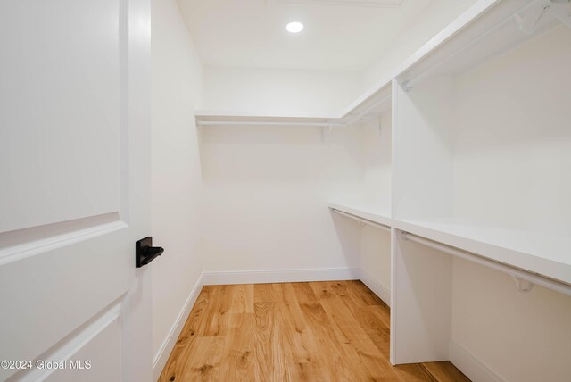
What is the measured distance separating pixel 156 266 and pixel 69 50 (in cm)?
117

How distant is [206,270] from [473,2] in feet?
9.67

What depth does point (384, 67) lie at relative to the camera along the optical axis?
228cm

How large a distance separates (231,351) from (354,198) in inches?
73.8

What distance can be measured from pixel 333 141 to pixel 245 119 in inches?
38.7

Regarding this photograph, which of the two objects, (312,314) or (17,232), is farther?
(312,314)

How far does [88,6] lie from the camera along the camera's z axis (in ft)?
1.58

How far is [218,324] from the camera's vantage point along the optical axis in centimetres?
185

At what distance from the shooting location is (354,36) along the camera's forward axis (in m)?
2.08

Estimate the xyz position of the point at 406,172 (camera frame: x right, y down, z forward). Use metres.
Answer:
(0.70, -0.11, 1.40)

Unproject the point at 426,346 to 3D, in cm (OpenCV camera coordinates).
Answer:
(84, 93, 144)

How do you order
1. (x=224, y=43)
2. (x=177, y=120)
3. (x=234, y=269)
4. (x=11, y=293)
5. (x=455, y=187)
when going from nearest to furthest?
(x=11, y=293), (x=455, y=187), (x=177, y=120), (x=224, y=43), (x=234, y=269)

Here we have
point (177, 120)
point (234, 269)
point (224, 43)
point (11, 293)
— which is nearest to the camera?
point (11, 293)

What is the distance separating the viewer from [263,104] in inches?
104

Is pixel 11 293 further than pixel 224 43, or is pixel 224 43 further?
pixel 224 43

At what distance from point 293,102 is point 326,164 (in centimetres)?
78

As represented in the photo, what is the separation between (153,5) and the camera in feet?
4.20

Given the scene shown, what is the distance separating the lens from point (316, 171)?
268cm

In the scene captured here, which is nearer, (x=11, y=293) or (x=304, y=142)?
(x=11, y=293)

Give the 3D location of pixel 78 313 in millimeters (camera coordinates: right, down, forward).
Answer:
(-384, 228, 450)

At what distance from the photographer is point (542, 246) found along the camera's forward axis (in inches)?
32.4

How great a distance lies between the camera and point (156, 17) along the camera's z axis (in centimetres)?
133

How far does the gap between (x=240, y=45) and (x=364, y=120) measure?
1.36 metres
